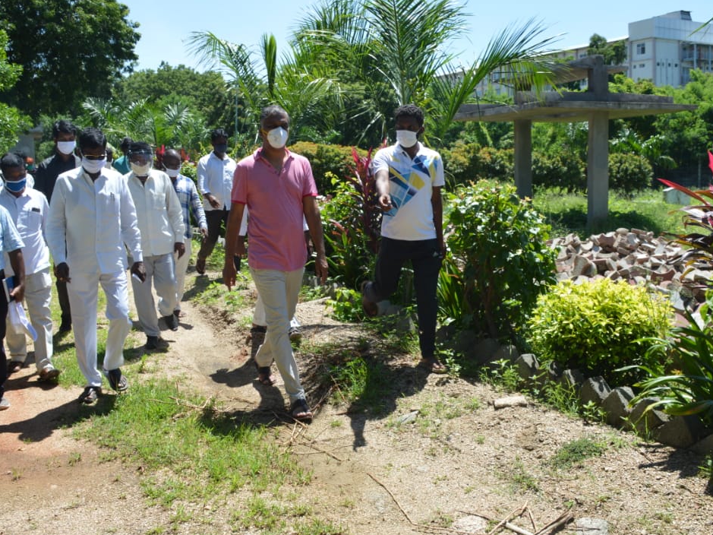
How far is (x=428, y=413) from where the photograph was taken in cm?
521

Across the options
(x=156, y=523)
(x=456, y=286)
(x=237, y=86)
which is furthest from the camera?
(x=237, y=86)

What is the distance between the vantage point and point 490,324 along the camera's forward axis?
6.09 meters

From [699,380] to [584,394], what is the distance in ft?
2.71

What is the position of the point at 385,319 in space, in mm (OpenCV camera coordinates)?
(265, 476, 7024)

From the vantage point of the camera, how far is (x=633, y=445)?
14.5 ft

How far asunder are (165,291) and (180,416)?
2.57 m

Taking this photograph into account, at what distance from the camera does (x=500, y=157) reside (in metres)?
24.4

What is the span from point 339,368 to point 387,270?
33.4 inches

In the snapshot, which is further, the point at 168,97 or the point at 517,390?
the point at 168,97

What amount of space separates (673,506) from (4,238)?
4600mm

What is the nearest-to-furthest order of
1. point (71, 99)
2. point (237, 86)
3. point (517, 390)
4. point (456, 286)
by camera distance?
point (517, 390) → point (456, 286) → point (237, 86) → point (71, 99)

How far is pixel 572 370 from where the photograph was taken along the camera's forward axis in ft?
17.0

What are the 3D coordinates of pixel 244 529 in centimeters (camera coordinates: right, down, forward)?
(-57, 133, 390)

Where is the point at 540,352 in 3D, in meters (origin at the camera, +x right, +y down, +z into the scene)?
(1.33, 0.61, 5.53)

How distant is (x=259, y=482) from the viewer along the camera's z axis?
4.38 m

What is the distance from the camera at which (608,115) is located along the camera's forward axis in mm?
15834

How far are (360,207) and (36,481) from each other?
15.6ft

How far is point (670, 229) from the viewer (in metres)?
15.1

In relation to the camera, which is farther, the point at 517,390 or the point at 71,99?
the point at 71,99

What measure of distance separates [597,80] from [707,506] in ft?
40.6

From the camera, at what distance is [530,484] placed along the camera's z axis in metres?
4.24

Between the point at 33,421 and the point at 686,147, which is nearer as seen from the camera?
the point at 33,421
